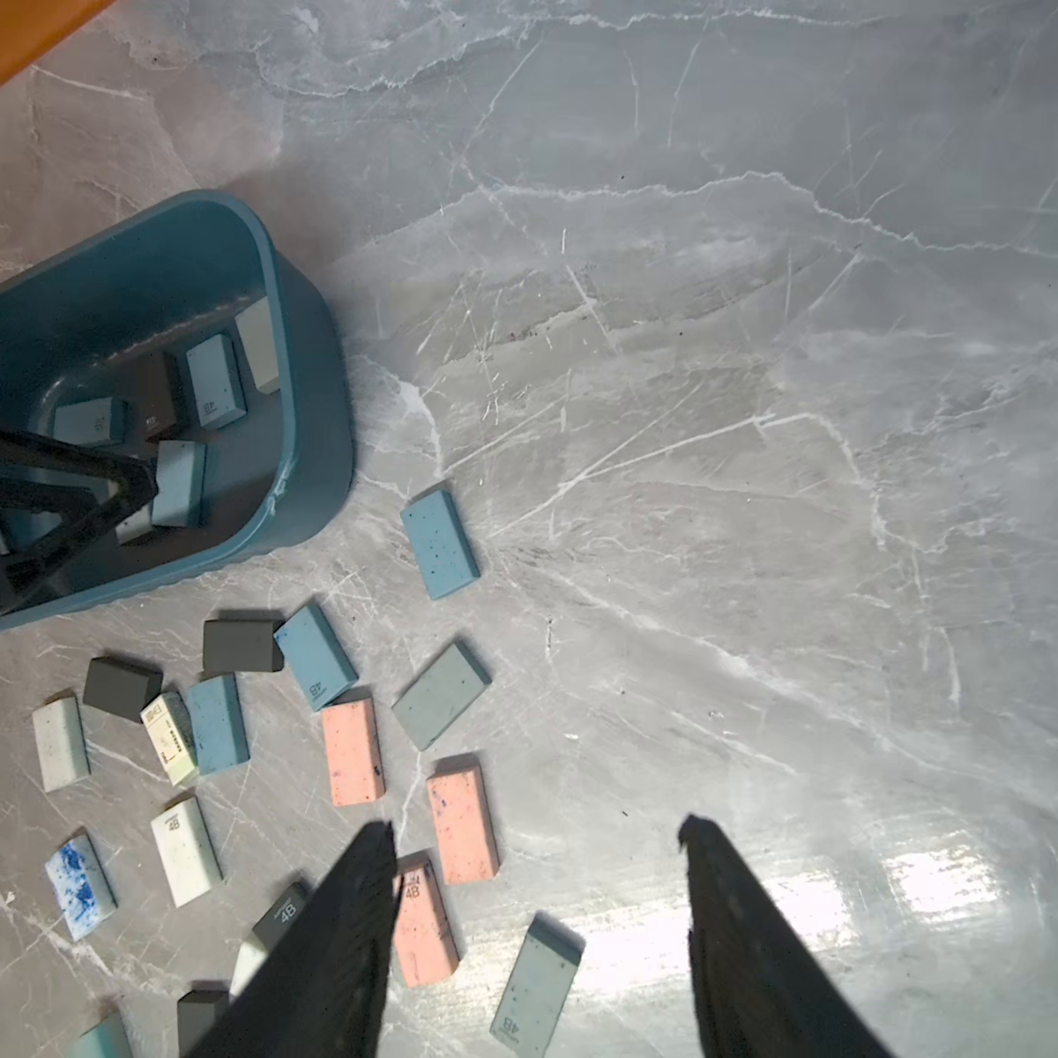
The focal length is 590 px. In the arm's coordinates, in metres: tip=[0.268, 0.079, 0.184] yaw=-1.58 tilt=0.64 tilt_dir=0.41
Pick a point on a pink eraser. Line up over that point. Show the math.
Pink eraser: pixel (350, 721)
Going straight down, the gripper lands at: (659, 688)
Gap right in the image ≈ -0.148 m
Gap up in the image ≈ -0.020 m
Image right, in the arm's axes = (cos(yaw), sin(yaw)) = (cos(-1.58), sin(-1.58)) = (-0.009, -1.000)
Image up, in the arm's axes = (-sin(yaw), cos(yaw)) = (1.000, -0.009)
Move = gap right × image right + gap up × image up = -0.148 × (-0.009, -1.000) + (-0.020) × (1.000, -0.009) = (-0.019, 0.148) m
Goal = tip + move = (0.268, 0.079) + (-0.019, 0.148) = (0.249, 0.227) m
Length of the move = √((-0.019)² + 0.148²) = 0.149 m
Lined up before the move (within 0.02 m)? 0.149 ≥ 0.02, so no
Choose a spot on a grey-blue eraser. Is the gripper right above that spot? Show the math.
Grey-blue eraser: pixel (315, 655)
Going straight down, the gripper lands at: (659, 688)
Gap right in the image ≈ -0.169 m
Gap up in the image ≈ 0.008 m
Image right, in the arm's axes = (cos(yaw), sin(yaw)) = (cos(-1.58), sin(-1.58)) = (-0.009, -1.000)
Image up, in the arm's axes = (-sin(yaw), cos(yaw)) = (1.000, -0.009)
Move = gap right × image right + gap up × image up = -0.169 × (-0.009, -1.000) + 0.008 × (1.000, -0.009) = (0.010, 0.169) m
Goal = tip + move = (0.268, 0.079) + (0.010, 0.169) = (0.278, 0.248) m
Length of the move = √(0.010² + 0.169²) = 0.169 m
Lined up (within 0.02 m)? 0.169 ≥ 0.02, so no
